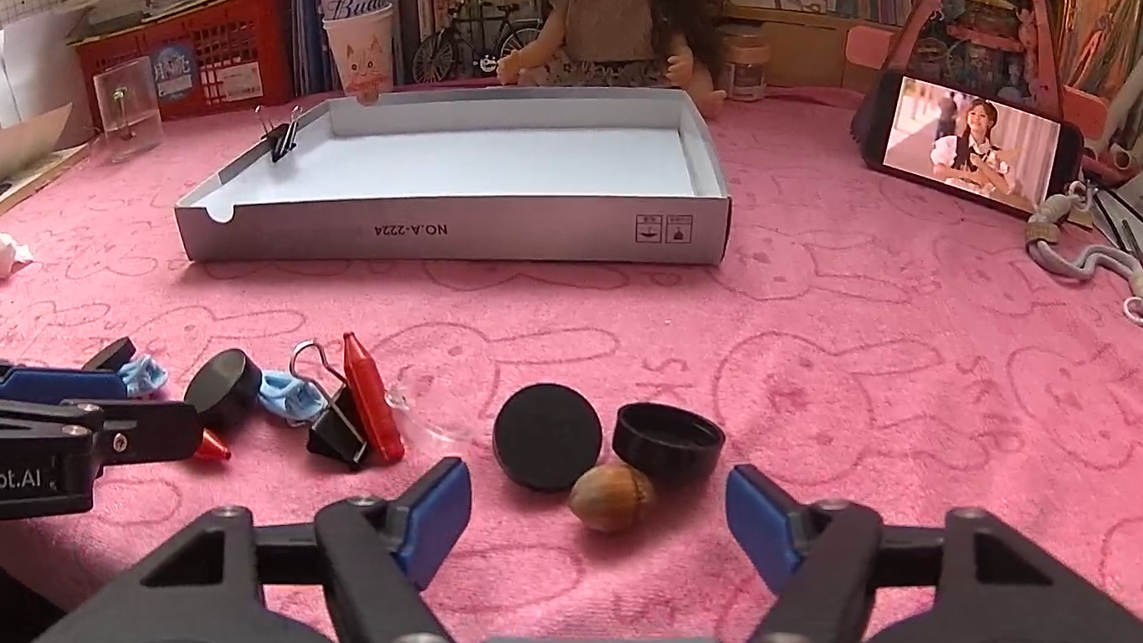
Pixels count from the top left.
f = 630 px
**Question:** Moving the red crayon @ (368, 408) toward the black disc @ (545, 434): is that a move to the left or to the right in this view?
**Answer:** right

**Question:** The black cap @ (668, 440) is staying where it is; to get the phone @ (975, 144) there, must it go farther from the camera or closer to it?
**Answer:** closer

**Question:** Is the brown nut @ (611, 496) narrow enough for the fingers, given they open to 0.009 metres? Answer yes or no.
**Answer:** no

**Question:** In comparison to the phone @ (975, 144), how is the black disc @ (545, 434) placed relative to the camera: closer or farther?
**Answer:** closer

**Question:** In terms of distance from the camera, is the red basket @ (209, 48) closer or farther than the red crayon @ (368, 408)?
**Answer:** farther

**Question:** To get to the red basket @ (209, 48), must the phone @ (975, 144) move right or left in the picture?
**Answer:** left

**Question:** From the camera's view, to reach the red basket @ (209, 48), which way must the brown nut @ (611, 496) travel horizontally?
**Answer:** left

